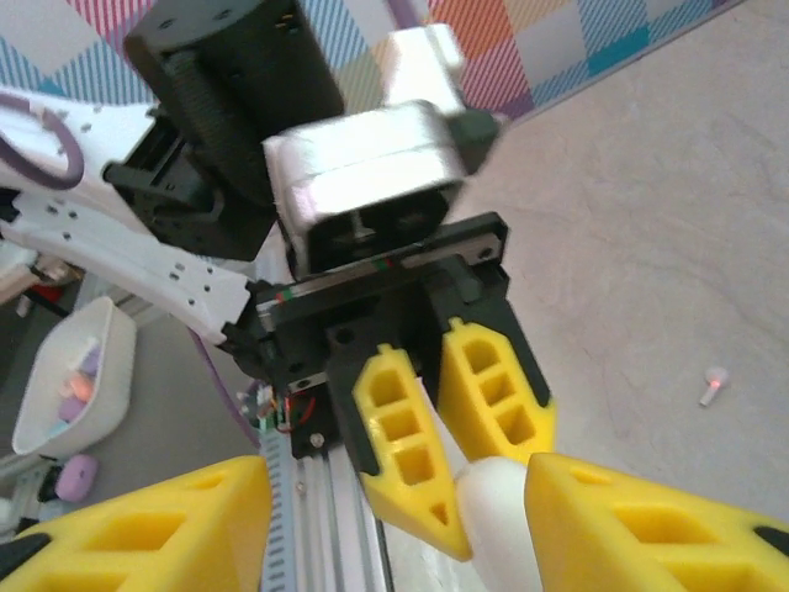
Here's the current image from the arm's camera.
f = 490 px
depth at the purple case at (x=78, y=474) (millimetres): 644
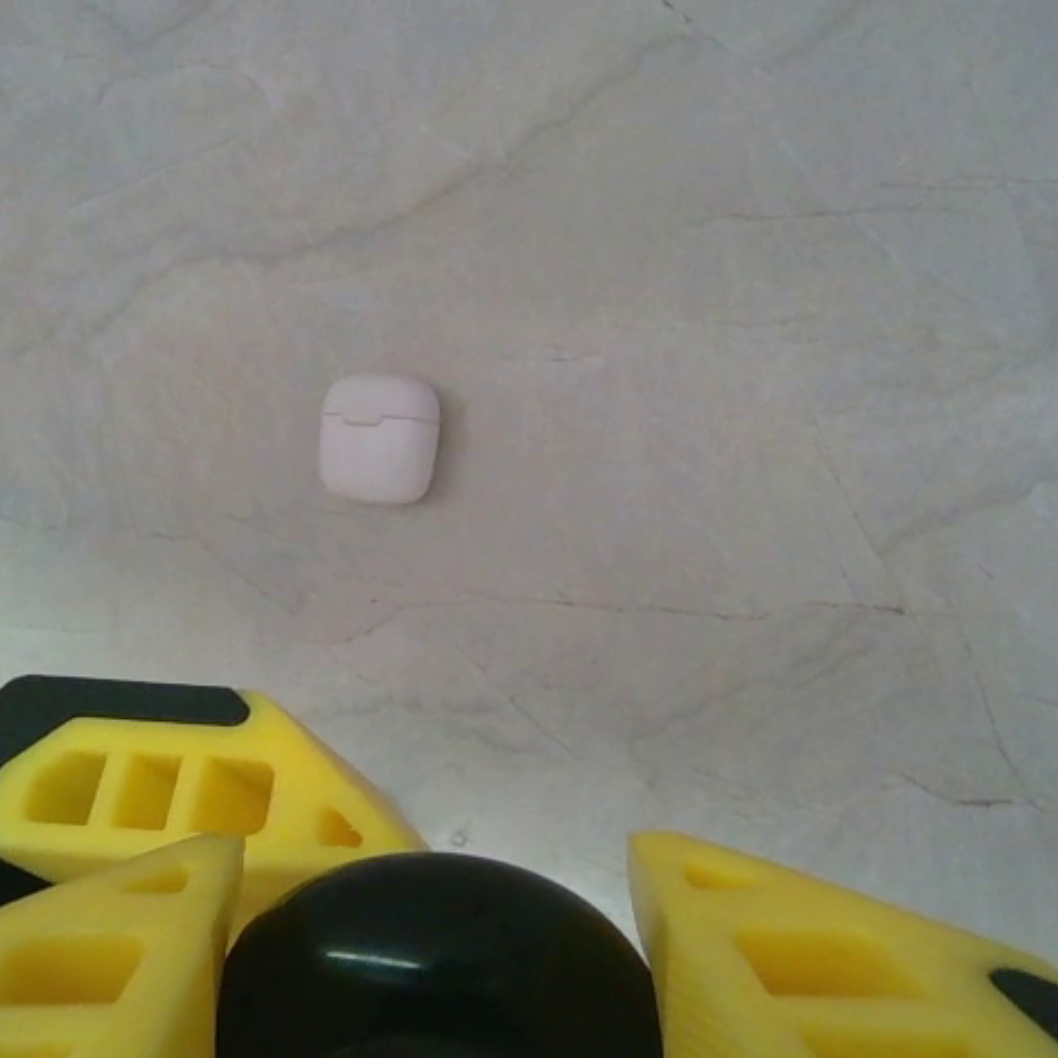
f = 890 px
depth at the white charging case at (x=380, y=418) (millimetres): 303
